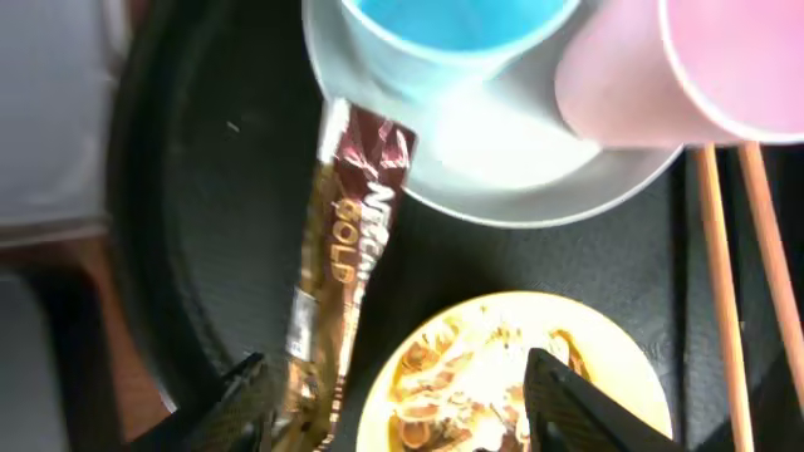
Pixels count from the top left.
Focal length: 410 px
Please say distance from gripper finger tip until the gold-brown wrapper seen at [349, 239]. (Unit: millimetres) 68 millimetres.
